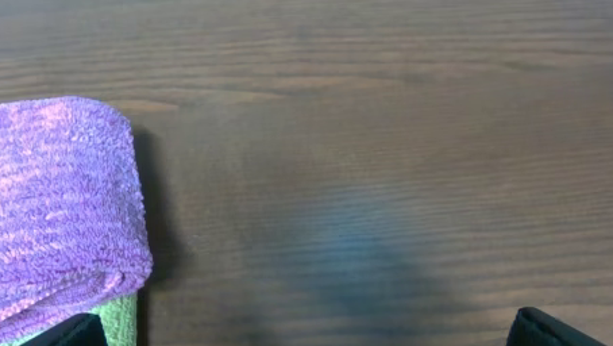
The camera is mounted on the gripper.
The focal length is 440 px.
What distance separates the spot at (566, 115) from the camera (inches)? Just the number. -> 11.5
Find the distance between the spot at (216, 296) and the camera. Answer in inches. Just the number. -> 8.5
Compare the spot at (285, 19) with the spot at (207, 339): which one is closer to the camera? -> spot at (207, 339)
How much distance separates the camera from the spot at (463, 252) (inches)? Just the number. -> 9.0
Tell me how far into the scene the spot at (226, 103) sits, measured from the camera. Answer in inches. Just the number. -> 12.0
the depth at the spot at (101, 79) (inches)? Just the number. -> 12.7
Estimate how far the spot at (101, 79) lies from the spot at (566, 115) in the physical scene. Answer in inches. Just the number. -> 12.9
